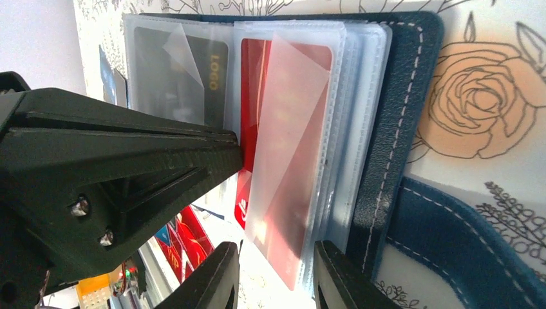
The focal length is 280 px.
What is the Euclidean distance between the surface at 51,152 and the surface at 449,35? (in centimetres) Just about 11.5 centimetres.
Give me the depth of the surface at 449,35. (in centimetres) It's about 6.2 centimetres away.
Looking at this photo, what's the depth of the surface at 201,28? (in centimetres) It's 11.7 centimetres away.
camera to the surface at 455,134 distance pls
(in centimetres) Its depth is about 6.5 centimetres.
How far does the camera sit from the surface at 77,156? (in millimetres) I'd estimate 87 millimetres.
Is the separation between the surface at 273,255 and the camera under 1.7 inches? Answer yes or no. no
